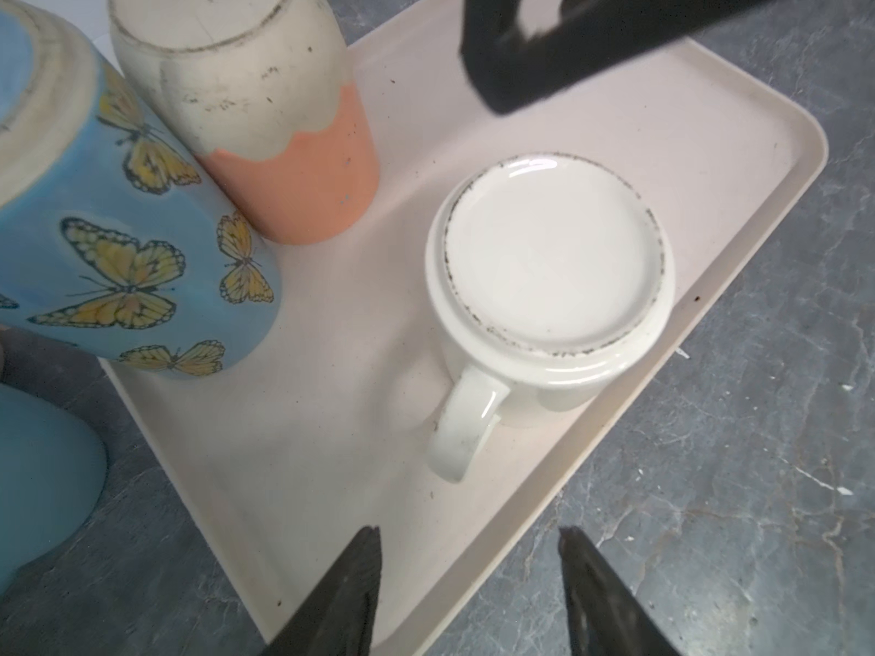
1. If the white mug located at <549, 267> should be pushed away from the blue mug located at <105, 249>, do the fingers go on its right or left side in the camera image?
(1) right
(2) left
2
2. Is the pixel column number of the blue mug located at <105, 249> higher than that of the image's centre column?
(1) yes
(2) no
2
